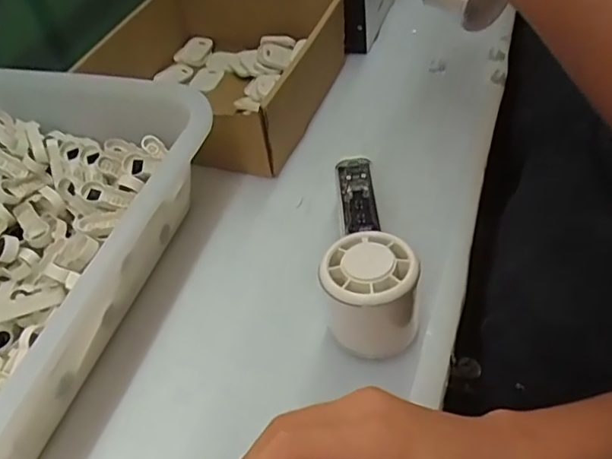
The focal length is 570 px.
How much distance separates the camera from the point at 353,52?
1.901ft

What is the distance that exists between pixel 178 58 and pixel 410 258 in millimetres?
395

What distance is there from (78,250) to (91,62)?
355mm

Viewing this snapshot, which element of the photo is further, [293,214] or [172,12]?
[172,12]

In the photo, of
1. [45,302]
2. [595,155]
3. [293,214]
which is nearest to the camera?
[45,302]

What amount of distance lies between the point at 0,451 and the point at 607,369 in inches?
19.04

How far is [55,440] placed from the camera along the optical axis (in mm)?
346

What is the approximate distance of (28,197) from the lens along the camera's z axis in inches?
17.76

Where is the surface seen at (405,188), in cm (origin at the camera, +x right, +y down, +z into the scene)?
(8.2, -3.4, 46.7)

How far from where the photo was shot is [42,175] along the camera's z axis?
47.2cm

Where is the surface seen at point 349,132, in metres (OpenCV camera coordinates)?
(0.041, -0.091, 0.537)

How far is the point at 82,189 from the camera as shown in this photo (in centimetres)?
42.9

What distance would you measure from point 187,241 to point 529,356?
0.339 meters

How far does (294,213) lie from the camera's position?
44.7cm

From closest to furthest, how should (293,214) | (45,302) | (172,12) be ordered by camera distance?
(45,302), (293,214), (172,12)

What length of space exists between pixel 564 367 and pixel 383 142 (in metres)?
0.269

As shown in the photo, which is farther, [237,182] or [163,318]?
[237,182]

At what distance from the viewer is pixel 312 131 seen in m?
0.521

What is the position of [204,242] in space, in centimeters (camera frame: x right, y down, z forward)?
(-7.7, 1.0, 43.5)

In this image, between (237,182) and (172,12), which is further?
(172,12)

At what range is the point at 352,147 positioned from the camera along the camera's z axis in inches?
20.15

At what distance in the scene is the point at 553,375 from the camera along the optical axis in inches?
21.20

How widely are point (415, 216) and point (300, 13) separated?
24.5cm
